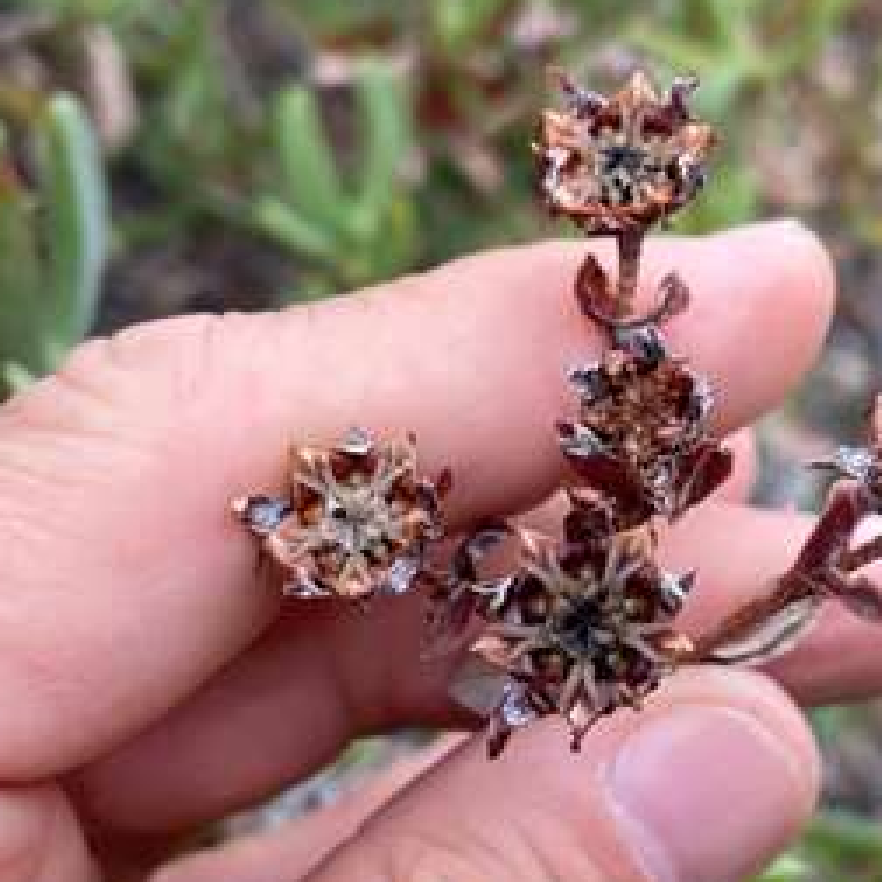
- Give me the direct distance from the woody stem at x=796, y=593 to the brown seed capsule at x=579, y=631. (Unit: cm) Roughly is fine.
- 2 centimeters
- Does a 3 centimeters opening suffice to grasp the brown seed capsule at x=579, y=631 across its width? (yes/no)
- Yes
- From the camera, how far is the brown seed capsule at x=579, y=631, in cm? Roughly is fine.
- 22 centimeters
- the depth at the woody stem at x=796, y=593, in cm? Roughly is fine.
- 23 centimeters
